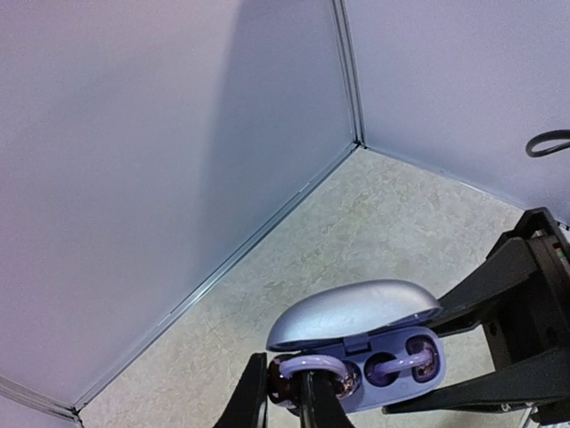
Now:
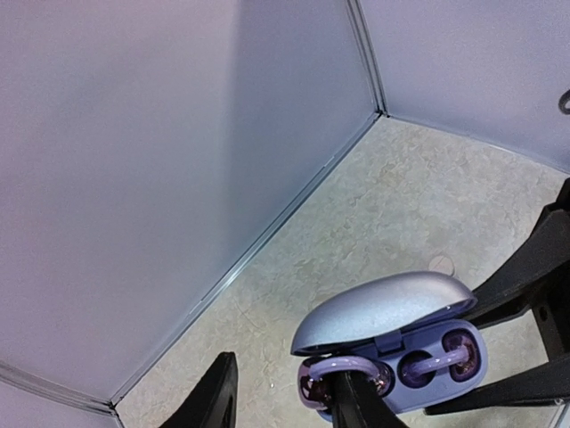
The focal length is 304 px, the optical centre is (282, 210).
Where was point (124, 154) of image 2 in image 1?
[109, 164]
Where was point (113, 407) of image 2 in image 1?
[76, 412]
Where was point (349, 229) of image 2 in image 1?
[319, 255]
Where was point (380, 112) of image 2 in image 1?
[358, 143]
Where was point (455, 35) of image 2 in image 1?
[439, 76]
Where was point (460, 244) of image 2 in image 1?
[426, 277]
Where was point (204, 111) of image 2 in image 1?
[190, 129]
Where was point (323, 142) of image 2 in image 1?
[301, 168]
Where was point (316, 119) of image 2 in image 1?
[296, 145]
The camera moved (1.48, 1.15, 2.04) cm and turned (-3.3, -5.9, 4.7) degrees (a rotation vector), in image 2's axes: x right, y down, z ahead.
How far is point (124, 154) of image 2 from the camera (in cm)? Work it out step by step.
In image 1: (109, 164)
Lens distortion: too large to triangulate
Depth ≈ 46.7 cm
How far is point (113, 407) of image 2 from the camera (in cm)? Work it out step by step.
In image 1: (76, 412)
Lens distortion: too large to triangulate
Depth ≈ 59.0 cm
